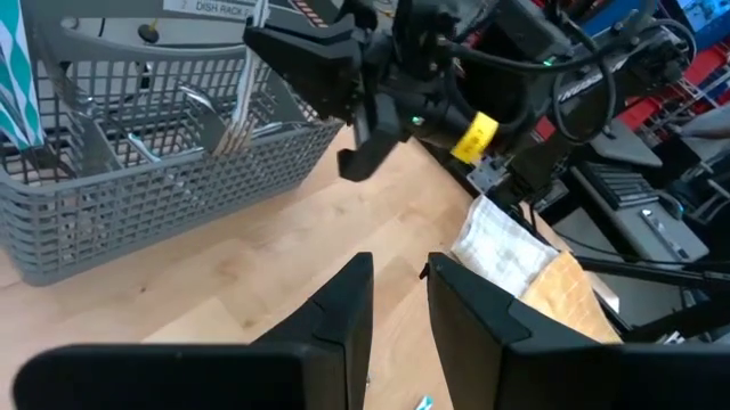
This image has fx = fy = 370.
How far back from the lens is point 33,207?
Answer:
~222 mm
Can you tell how far point 177,253 is from the camera?
Answer:
~368 mm
what is distance of point 71,187 to the camera
Answer:
~224 mm
In this image, is point 102,164 over 170 mm away from the camera? Return a boolean.
Answer:
True
